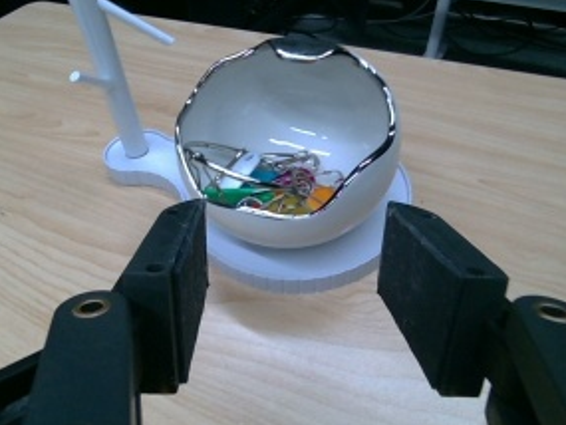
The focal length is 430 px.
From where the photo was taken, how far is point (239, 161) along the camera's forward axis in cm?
29.9

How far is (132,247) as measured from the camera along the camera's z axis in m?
0.31

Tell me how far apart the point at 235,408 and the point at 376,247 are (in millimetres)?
131

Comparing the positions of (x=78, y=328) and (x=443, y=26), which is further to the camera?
(x=443, y=26)

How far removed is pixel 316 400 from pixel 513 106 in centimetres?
32.2

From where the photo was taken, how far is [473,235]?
0.30 metres

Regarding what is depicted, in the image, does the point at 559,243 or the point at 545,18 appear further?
the point at 545,18

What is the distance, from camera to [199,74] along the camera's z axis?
0.47m

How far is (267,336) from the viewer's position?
10.21 inches

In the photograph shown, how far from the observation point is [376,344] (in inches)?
9.97

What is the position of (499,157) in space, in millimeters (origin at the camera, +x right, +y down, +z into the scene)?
(174, -44, 357)

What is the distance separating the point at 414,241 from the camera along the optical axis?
0.299ft

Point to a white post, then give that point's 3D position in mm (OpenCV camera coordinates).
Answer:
[104, 64], at (-127, -105, 300)

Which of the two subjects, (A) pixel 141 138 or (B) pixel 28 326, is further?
(A) pixel 141 138

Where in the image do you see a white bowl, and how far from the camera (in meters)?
(290, 132), 0.316 meters

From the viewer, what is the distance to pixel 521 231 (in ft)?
1.00

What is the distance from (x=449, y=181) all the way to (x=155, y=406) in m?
0.26

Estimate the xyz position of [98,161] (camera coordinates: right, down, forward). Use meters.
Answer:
(-0.166, -0.046, 0.380)

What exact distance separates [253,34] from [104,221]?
0.31 metres
